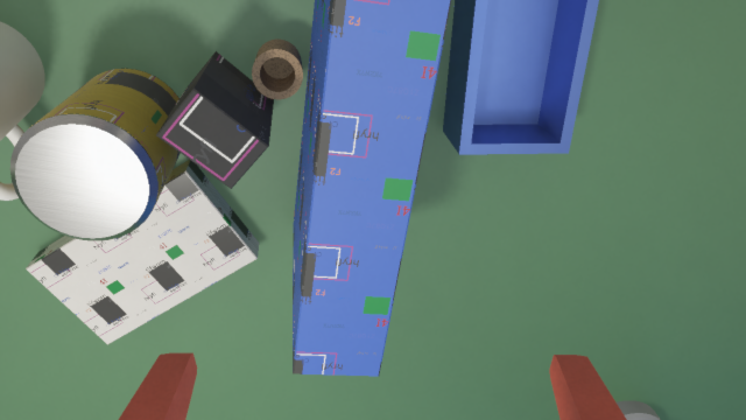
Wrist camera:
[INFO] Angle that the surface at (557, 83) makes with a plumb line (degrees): 0
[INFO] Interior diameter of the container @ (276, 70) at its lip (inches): 0.9
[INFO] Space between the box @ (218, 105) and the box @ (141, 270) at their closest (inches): 1.6
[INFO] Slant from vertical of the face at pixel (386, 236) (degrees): 90
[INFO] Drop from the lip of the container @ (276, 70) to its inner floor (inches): 1.3
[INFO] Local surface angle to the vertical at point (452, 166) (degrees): 90
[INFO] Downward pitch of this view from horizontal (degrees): 62
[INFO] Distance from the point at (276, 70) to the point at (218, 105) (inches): 3.8
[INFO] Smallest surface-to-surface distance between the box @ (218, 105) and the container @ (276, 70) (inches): 0.2
